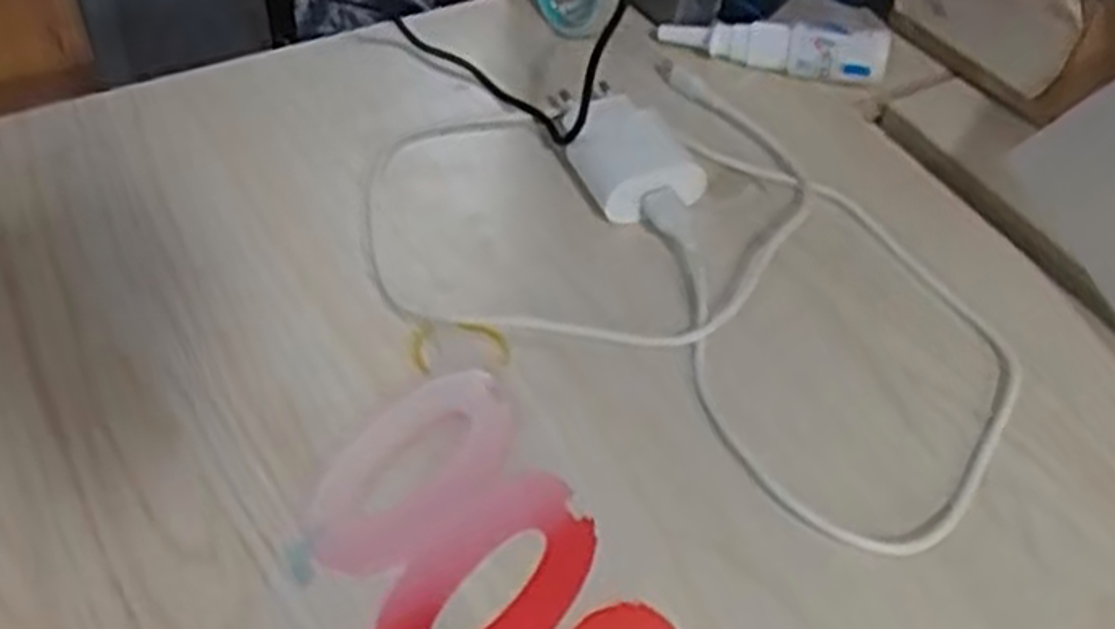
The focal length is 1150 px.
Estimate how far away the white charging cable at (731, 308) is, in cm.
42.9
